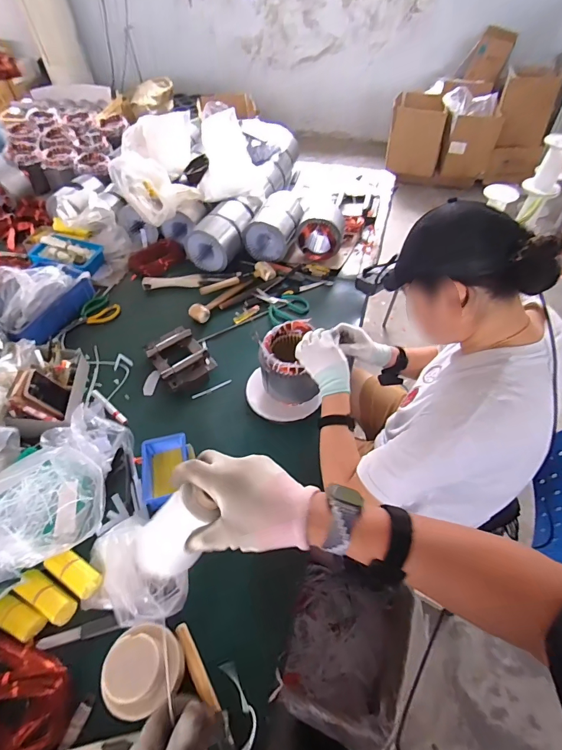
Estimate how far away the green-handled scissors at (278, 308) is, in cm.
119.3
